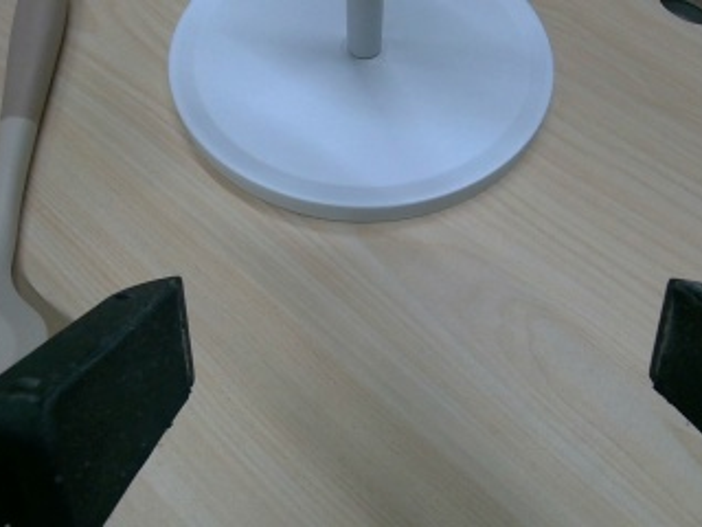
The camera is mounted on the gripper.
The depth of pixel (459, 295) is 211 millimetres.
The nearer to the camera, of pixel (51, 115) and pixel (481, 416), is pixel (481, 416).
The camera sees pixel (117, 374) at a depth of 69 millimetres.
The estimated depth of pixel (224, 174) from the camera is 236 millimetres.
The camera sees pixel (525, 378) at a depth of 195 millimetres.
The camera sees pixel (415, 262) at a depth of 218 millimetres.
